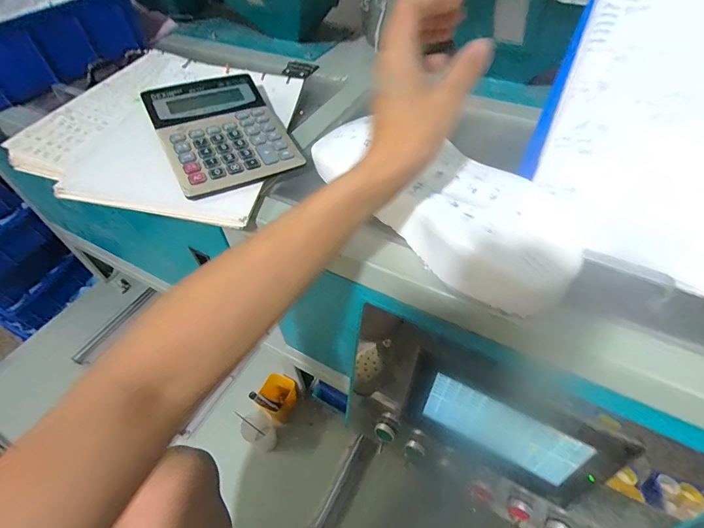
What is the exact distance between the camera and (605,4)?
314 mm

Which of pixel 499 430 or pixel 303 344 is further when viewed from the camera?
pixel 303 344

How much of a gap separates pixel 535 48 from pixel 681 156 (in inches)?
9.28

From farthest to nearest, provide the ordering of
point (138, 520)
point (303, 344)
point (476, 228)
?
point (303, 344) > point (138, 520) > point (476, 228)

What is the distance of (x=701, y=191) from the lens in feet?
1.080

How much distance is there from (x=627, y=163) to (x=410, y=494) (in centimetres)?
73.1

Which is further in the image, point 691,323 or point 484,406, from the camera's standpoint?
point 484,406

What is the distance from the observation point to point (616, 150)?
352 millimetres

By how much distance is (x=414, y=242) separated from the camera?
0.368 meters

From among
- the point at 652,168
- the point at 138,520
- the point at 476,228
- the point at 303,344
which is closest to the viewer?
the point at 476,228

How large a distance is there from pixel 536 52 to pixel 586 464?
1.583 ft

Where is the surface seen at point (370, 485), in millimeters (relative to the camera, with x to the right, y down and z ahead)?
(42, 486, 811)

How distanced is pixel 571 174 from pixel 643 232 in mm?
84

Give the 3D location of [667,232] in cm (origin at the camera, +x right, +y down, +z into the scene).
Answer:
(29.2, -2.9, 34.1)

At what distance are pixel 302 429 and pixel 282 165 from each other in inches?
23.89

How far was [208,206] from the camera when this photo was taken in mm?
410

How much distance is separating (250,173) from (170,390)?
0.261m

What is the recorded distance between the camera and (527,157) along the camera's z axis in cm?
40.5

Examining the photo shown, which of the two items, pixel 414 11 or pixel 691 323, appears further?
pixel 691 323

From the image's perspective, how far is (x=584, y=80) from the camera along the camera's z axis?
1.128ft

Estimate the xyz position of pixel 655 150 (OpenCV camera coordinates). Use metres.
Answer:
(0.279, -0.104, 0.338)

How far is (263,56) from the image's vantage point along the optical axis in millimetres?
607

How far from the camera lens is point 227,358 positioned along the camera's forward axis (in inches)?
10.04
